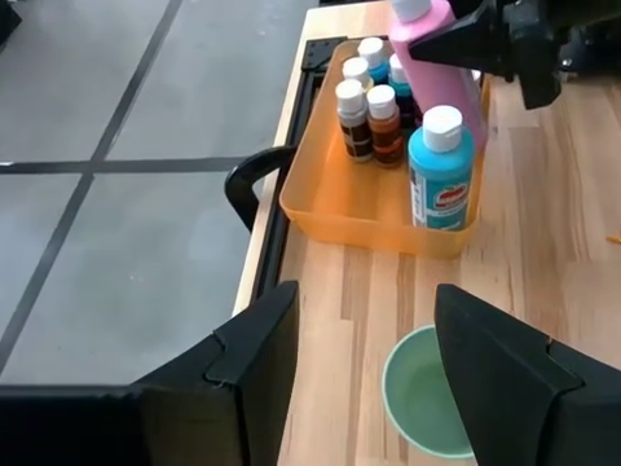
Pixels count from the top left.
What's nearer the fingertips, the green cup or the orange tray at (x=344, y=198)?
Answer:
green cup
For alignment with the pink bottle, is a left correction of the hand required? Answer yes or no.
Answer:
no
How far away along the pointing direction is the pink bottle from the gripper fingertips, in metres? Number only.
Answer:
0.264
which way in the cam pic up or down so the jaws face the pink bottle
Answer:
up
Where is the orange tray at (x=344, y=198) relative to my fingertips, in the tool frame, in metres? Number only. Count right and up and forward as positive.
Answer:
[0.004, -0.069, 0.374]
